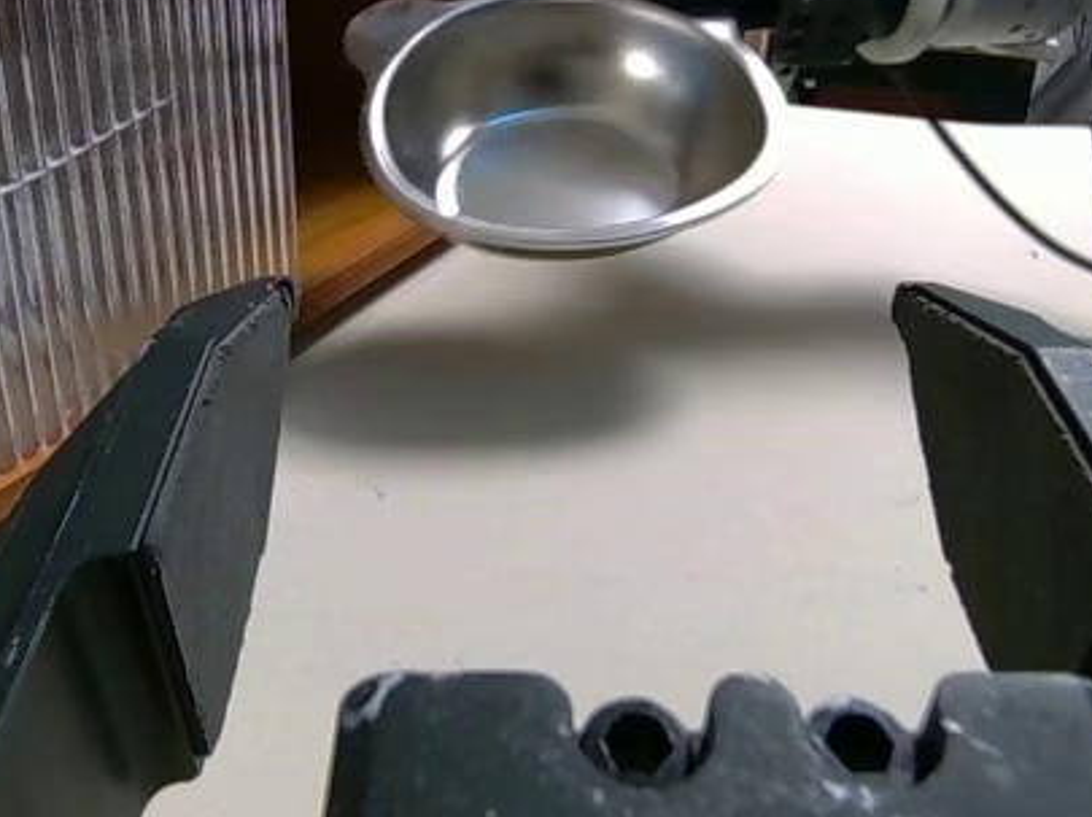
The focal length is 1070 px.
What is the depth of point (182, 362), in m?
0.084
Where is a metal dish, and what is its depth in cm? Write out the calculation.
Pixel: (556, 122)
Edges: (365, 121), (775, 121)
Apparent size = 775 - 365 = 410 px
Real size ≈ 13.9 cm
Depth = focal length * real size / apparent size = 1070 * 13.9 / 410 = 36.3 cm
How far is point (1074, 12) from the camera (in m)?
0.424
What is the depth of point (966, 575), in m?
0.094
